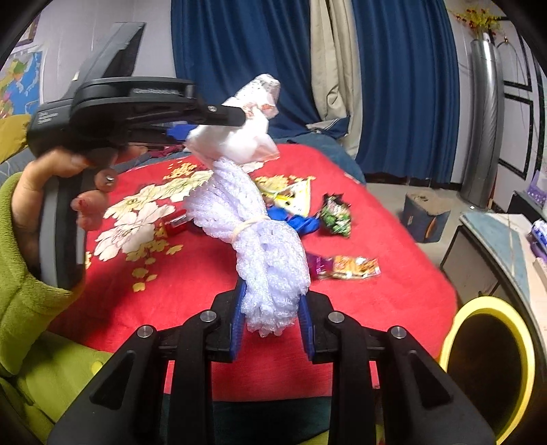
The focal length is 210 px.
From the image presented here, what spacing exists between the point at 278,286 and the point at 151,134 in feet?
0.558

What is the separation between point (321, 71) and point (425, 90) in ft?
3.346

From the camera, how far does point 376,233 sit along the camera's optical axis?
26.8 centimetres

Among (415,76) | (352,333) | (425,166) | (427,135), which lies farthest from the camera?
(425,166)

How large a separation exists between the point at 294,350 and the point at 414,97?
2.110 metres

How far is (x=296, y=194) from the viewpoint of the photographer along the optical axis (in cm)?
35.3

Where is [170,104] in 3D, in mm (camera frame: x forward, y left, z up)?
(98, 60, 71)

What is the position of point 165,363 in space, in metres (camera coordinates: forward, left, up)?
(0.062, 0.042, -0.055)

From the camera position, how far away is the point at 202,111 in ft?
0.412

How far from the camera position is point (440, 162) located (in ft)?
4.975

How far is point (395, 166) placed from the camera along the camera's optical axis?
1.695 m

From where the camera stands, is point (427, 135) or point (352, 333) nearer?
point (352, 333)

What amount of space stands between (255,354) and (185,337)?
10.3 centimetres

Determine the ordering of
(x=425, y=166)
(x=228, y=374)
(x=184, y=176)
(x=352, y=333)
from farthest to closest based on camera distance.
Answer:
(x=425, y=166) > (x=184, y=176) > (x=228, y=374) > (x=352, y=333)

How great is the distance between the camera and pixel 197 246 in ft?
0.868

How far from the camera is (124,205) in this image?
409 mm

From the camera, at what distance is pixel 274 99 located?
230 millimetres

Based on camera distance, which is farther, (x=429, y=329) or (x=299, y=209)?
(x=299, y=209)

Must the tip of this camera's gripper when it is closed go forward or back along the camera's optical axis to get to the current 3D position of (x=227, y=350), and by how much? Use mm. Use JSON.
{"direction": "back", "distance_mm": 67}

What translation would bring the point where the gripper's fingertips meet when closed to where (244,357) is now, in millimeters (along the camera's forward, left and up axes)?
(13, 22, -69)

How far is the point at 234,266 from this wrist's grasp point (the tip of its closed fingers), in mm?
111

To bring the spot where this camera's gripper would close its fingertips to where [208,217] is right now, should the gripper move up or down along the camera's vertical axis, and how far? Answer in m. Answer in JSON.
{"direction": "up", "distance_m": 0.042}

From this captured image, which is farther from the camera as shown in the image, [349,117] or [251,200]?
[349,117]

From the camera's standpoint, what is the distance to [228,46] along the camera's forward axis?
1.266 metres

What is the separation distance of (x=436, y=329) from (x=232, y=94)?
5.943 ft

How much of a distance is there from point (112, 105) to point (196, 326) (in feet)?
0.401

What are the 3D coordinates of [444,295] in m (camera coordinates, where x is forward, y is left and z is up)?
(0.173, -0.202, -0.083)
